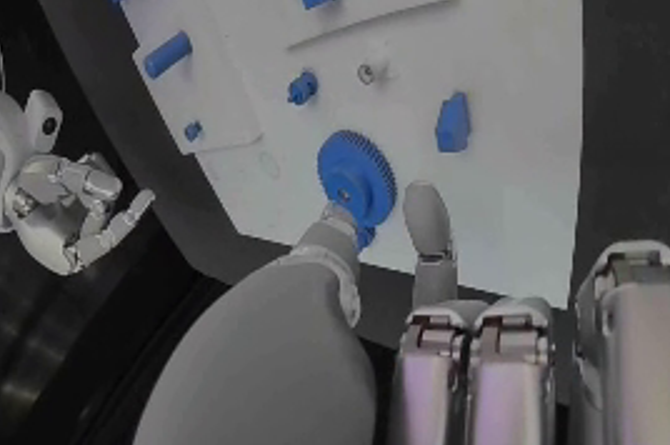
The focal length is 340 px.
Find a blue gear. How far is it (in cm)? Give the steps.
Position in the image: (353, 173)
Edges: (322, 144), (390, 207)
Size in the image = sqrt((390 - 322)^2 + (207 - 144)^2) = 93 px
True size ≈ 5.7 cm
Distance from the camera = focal length * true size / size in the image = 340 * 5.7 / 93 = 20.8 cm
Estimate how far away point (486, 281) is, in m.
0.24
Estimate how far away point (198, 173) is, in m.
0.38
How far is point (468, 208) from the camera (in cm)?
20.6
